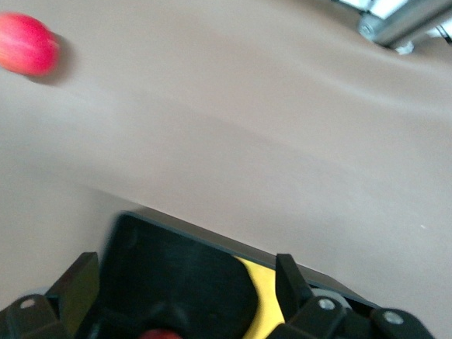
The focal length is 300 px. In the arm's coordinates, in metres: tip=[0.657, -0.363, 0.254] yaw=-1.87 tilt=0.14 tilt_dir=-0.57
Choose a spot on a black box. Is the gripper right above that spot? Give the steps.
Black box: pixel (175, 265)
Going straight down, the gripper lands at: (192, 209)
Gap right in the image ≈ -0.025 m
Gap up in the image ≈ -0.078 m
Image right, in the arm's axes = (cos(yaw), sin(yaw)) = (cos(-1.87), sin(-1.87)) = (-0.295, -0.956)
Image up, in the arm's axes = (-sin(yaw), cos(yaw)) = (0.956, -0.295)
Move = gap right × image right + gap up × image up = -0.025 × (-0.295, -0.956) + (-0.078) × (0.956, -0.295) = (-0.067, 0.047) m
Target = tip + move = (0.657, -0.363) + (-0.067, 0.047) = (0.590, -0.316) m
Length of the move = √((-0.067)² + 0.047²) = 0.082 m
Lined up (within 0.02 m)? 0.082 ≥ 0.02, so no
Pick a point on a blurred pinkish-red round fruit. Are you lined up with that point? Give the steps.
Blurred pinkish-red round fruit: pixel (20, 42)
Going straight down, the gripper lands at: (192, 209)
Gap right in the image ≈ -0.201 m
Gap up in the image ≈ 0.211 m
Image right, in the arm's axes = (cos(yaw), sin(yaw)) = (cos(-1.87), sin(-1.87)) = (-0.295, -0.956)
Image up, in the arm's axes = (-sin(yaw), cos(yaw)) = (0.956, -0.295)
Move = gap right × image right + gap up × image up = -0.201 × (-0.295, -0.956) + 0.211 × (0.956, -0.295) = (0.261, 0.130) m
Target = tip + move = (0.657, -0.363) + (0.261, 0.130) = (0.918, -0.233) m
Length of the move = √(0.261² + 0.130²) = 0.292 m
Lined up (within 0.02 m)? 0.292 ≥ 0.02, so no
